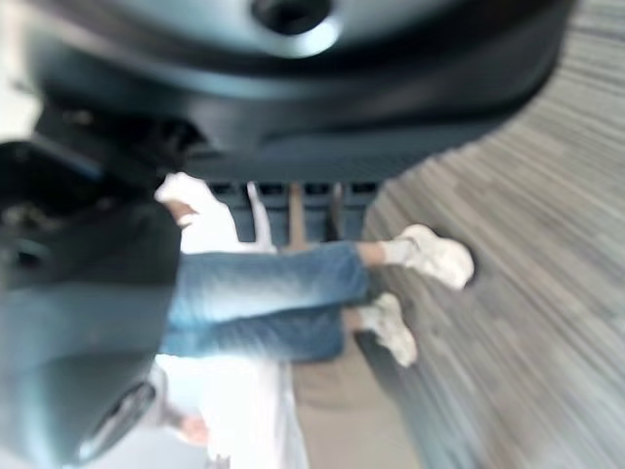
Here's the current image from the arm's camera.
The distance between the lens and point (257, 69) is five centimetres.
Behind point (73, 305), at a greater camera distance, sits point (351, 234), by nine centimetres.
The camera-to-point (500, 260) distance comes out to seventy-two centimetres.
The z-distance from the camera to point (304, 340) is seventy-eight centimetres.
